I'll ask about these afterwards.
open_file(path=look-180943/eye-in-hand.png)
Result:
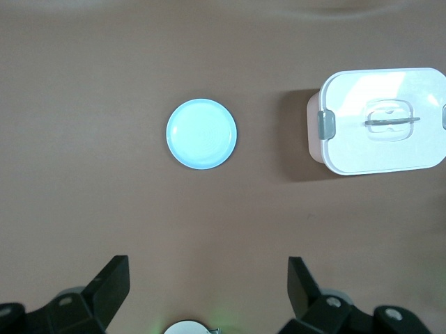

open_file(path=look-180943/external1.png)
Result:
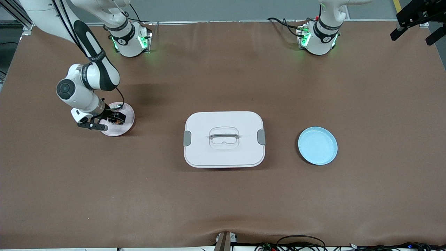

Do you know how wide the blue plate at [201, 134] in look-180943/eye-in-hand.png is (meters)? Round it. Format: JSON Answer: {"result_m": 0.19}
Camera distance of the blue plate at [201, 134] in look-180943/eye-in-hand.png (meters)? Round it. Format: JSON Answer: {"result_m": 0.73}
